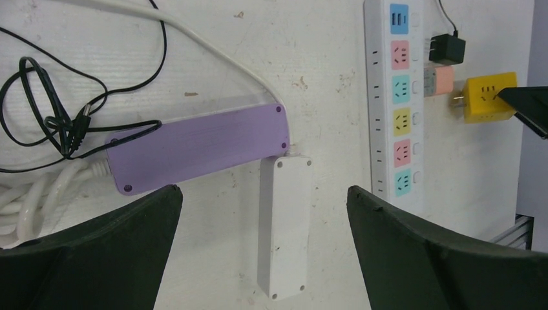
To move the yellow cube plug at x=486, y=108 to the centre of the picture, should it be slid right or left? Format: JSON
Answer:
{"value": "left"}
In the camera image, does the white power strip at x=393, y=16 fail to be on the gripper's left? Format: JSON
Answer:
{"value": "yes"}
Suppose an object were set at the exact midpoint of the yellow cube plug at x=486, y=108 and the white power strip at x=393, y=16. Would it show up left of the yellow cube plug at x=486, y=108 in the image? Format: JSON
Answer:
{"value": "yes"}
